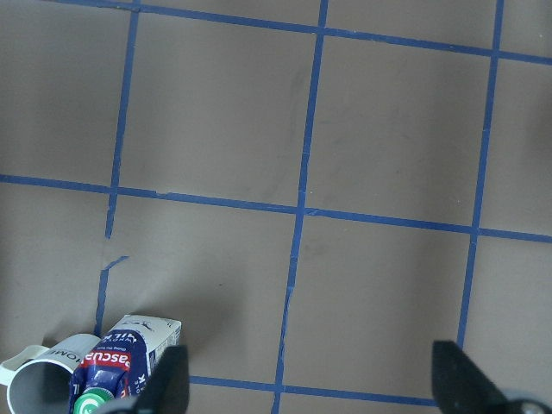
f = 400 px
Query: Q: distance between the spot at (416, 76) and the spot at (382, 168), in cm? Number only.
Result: 13.1
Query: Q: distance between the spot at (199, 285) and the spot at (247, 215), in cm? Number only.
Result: 11.2
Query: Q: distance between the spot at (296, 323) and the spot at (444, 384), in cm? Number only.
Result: 41.7
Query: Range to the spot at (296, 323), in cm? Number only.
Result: 53.9
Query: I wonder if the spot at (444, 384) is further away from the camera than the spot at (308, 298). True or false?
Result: false
